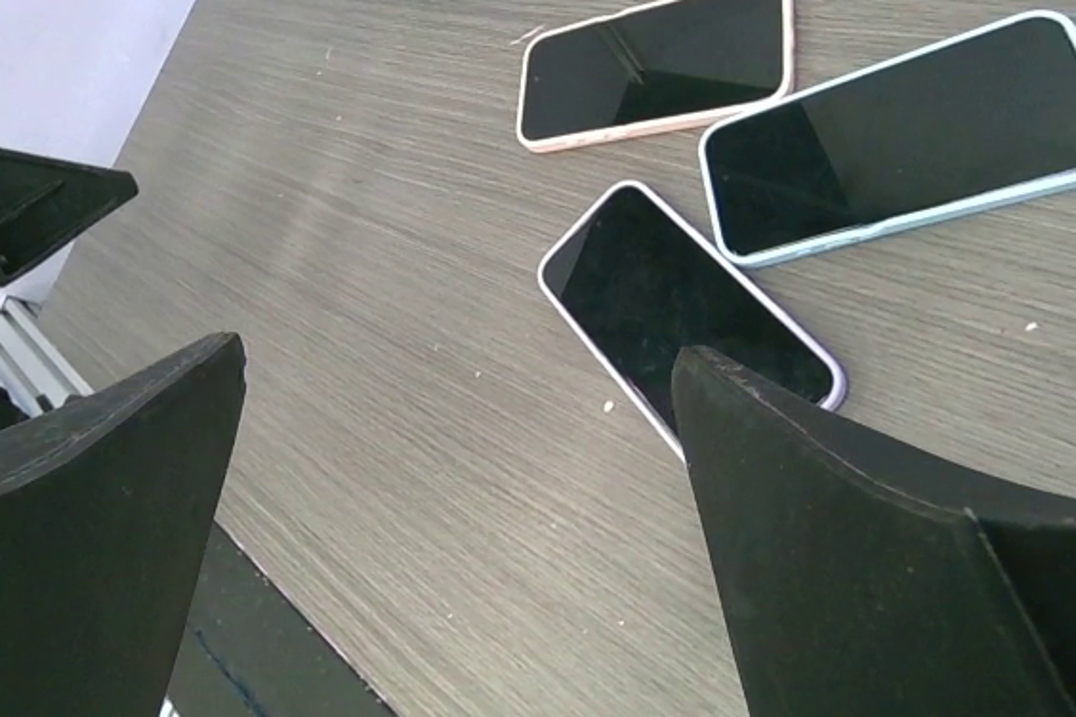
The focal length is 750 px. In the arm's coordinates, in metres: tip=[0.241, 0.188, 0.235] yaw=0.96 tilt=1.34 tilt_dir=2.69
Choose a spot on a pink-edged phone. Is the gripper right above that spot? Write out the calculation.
Pink-edged phone: at (697, 58)
Spot straight below the gripper: (752, 490)
Error right in the image ≈ 0.009 m (as if seen from straight overhead; perspective puts the point's pixel left of the landing spot)
Error up in the image ≈ 0.211 m
Image right, in the arm's axes = (cos(yaw), sin(yaw)) = (cos(0.96), sin(0.96)) = (0.574, 0.819)
Image up, in the arm's axes = (-sin(yaw), cos(yaw)) = (-0.819, 0.574)
Move = error right · image right + error up · image up = 0.009 · (0.574, 0.819) + 0.211 · (-0.819, 0.574) = (-0.168, 0.128) m
Target = tip + move = (0.241, 0.188) + (-0.168, 0.128) = (0.073, 0.316) m
Distance to move = √((-0.168)² + 0.128²) = 0.211 m
Lined up (within 0.02 m)? 0.211 ≥ 0.02, so no
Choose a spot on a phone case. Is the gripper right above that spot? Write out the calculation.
Phone case: at (981, 204)
Spot straight below the gripper: (752, 490)
Error right in the image ≈ 0.106 m
Error up in the image ≈ 0.098 m
Image right, in the arm's axes = (cos(yaw), sin(yaw)) = (cos(0.96), sin(0.96)) = (0.574, 0.819)
Image up, in the arm's axes = (-sin(yaw), cos(yaw)) = (-0.819, 0.574)
Move = error right · image right + error up · image up = 0.106 · (0.574, 0.819) + 0.098 · (-0.819, 0.574) = (-0.019, 0.143) m
Target = tip + move = (0.241, 0.188) + (-0.019, 0.143) = (0.222, 0.331) m
Distance to move = √((-0.019)² + 0.143²) = 0.144 m
Lined up (within 0.02 m)? 0.144 ≥ 0.02, so no
